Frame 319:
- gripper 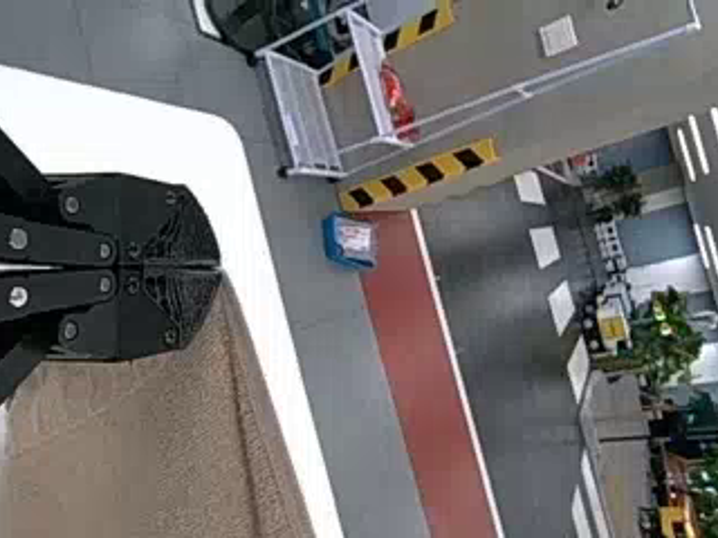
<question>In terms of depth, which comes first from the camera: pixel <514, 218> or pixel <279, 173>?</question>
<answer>pixel <279, 173></answer>
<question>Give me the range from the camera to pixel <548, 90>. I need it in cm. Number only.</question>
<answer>188</answer>
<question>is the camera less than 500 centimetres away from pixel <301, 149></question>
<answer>Yes</answer>
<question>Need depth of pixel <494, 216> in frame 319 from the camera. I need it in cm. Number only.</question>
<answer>509</answer>
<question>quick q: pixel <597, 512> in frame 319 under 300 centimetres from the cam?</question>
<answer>No</answer>
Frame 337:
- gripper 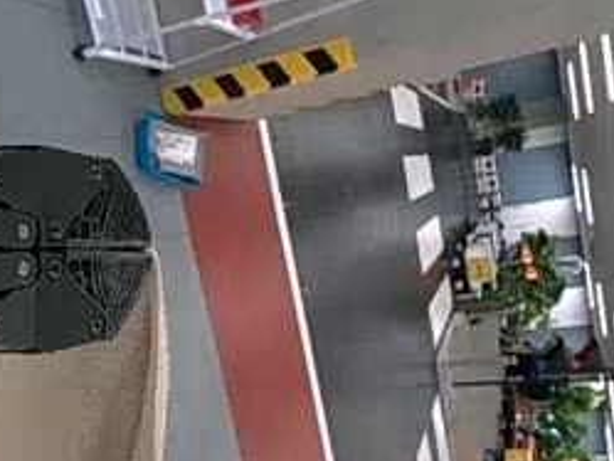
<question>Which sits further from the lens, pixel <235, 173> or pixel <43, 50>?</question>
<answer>pixel <235, 173></answer>
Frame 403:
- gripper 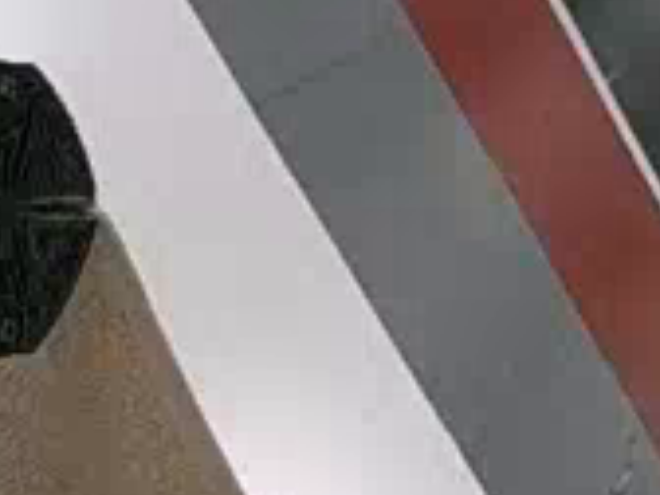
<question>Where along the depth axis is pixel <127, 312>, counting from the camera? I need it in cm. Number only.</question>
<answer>34</answer>
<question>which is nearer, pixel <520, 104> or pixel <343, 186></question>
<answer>pixel <343, 186></answer>
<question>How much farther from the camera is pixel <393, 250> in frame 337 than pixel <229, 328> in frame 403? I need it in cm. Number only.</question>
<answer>506</answer>
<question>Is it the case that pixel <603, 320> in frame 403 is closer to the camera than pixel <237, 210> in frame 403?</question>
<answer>No</answer>
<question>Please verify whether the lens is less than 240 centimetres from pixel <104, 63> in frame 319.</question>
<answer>Yes</answer>
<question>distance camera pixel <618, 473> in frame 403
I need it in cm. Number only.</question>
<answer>209</answer>
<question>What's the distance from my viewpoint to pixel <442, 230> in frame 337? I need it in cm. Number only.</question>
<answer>853</answer>
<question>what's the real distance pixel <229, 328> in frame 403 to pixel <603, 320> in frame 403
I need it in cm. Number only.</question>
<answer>208</answer>
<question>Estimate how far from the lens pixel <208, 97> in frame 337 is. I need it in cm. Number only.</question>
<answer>211</answer>
